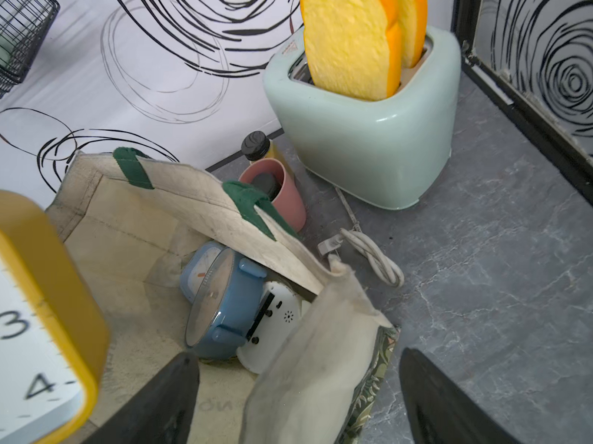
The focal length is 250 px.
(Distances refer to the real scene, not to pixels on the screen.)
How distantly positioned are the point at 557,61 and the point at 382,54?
28.5 cm

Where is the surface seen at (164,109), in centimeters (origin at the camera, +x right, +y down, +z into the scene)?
(-25.7, -20.4, 48.4)

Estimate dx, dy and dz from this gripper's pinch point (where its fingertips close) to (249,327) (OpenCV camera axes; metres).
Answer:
(-0.052, 0.055, 0.170)

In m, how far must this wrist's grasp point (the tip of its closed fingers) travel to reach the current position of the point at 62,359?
0.092

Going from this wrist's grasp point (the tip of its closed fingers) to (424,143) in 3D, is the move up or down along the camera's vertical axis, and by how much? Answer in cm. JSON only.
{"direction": "up", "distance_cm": 12.4}

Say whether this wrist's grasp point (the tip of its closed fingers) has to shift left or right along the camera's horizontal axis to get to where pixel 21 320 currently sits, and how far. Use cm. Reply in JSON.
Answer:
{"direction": "left", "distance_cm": 10.0}

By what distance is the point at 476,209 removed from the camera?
1.004 feet

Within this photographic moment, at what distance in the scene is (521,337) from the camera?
0.800 ft

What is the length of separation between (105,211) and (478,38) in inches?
25.13

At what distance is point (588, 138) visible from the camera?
0.994 ft

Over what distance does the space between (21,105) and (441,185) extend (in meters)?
0.703

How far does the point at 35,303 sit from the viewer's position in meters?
0.091

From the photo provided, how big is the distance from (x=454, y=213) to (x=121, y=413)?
35.5cm

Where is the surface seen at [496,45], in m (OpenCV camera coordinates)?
(0.327, -0.270, 0.402)

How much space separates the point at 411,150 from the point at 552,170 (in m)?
0.194

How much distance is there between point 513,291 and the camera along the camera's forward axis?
260 millimetres

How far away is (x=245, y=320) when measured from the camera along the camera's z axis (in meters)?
0.264

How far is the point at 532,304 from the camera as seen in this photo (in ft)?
0.822

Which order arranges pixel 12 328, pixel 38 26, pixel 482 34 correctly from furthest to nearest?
pixel 482 34, pixel 38 26, pixel 12 328

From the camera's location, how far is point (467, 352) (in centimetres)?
25.6

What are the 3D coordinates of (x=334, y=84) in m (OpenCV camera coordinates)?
(0.041, -0.139, 0.269)

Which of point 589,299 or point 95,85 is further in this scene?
point 95,85

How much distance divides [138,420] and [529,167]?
1.366ft

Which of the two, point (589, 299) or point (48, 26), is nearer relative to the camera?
point (589, 299)

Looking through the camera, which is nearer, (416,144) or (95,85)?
(416,144)

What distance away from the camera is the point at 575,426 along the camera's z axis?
0.684 feet

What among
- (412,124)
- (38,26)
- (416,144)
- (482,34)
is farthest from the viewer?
(482,34)
